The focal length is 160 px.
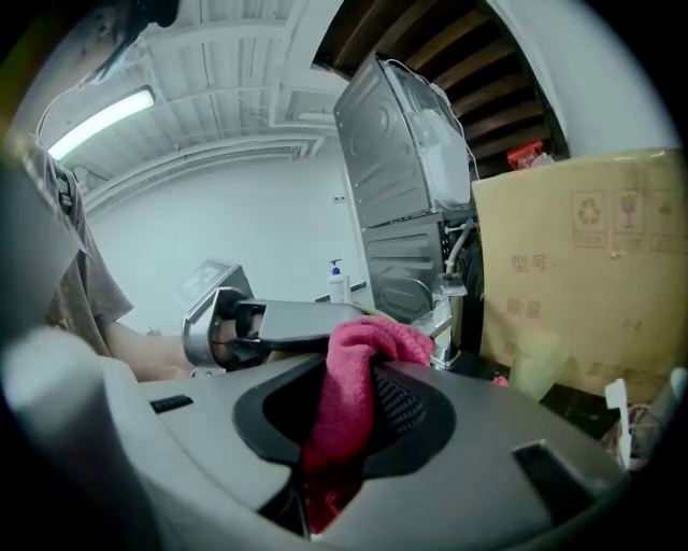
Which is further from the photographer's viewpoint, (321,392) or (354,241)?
(354,241)

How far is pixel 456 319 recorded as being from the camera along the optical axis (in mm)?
240

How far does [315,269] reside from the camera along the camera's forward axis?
2290 millimetres

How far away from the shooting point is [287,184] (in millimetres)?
2048

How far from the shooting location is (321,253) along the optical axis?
91.24 inches

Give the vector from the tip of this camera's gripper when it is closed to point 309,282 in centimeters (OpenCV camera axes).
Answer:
(-50.4, 10.3, 215.7)

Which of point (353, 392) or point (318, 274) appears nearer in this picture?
point (353, 392)

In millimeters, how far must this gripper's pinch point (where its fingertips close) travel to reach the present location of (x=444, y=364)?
277

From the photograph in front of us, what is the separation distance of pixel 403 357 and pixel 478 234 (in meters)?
0.82

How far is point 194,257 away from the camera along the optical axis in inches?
63.72

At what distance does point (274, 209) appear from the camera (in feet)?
6.59

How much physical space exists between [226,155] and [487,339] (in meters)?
2.80

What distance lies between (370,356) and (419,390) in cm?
4.0

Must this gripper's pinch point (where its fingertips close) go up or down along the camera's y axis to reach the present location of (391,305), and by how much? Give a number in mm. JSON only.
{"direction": "down", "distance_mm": 133}

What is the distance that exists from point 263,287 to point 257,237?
2.199 feet

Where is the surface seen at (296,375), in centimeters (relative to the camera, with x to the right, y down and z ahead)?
(-2.4, 5.1, 7.1)

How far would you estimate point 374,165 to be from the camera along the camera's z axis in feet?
2.22

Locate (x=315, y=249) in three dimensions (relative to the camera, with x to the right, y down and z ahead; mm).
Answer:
(-421, -319, 2274)

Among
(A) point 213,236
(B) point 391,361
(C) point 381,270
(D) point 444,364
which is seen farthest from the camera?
(A) point 213,236

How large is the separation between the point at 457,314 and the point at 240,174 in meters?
2.61

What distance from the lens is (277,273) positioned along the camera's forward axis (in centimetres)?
208.1

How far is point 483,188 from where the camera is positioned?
18.5 centimetres

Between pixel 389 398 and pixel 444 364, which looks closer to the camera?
pixel 389 398

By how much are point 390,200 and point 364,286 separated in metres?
2.04

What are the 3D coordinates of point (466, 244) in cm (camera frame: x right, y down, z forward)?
(49.7, -11.0, 57.3)

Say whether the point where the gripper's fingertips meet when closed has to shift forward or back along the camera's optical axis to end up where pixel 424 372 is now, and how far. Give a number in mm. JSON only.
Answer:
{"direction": "back", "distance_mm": 37}

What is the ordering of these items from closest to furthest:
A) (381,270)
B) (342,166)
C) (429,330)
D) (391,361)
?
(391,361), (429,330), (381,270), (342,166)
